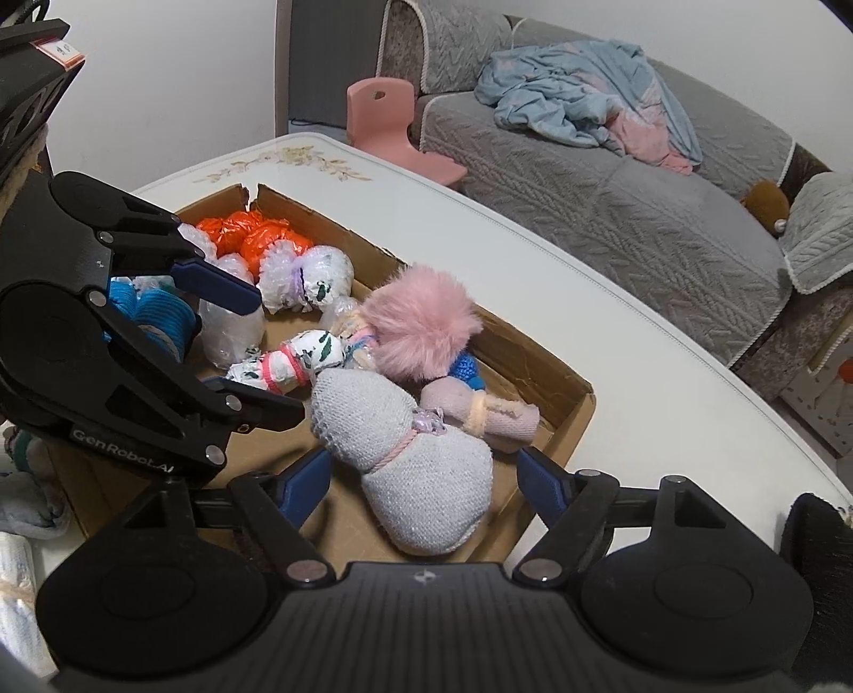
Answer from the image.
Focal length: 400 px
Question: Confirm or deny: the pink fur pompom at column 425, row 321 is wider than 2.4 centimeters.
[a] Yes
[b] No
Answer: [a] Yes

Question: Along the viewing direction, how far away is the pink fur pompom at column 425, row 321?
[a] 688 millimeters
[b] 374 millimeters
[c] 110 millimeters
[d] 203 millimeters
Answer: [d] 203 millimeters

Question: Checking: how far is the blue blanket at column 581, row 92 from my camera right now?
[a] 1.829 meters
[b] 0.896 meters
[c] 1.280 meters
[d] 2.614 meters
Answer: [b] 0.896 meters

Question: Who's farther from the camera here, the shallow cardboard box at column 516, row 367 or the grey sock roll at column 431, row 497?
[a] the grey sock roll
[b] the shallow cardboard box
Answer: [b] the shallow cardboard box

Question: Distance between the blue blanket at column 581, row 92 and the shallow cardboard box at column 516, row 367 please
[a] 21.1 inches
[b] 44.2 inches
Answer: [b] 44.2 inches

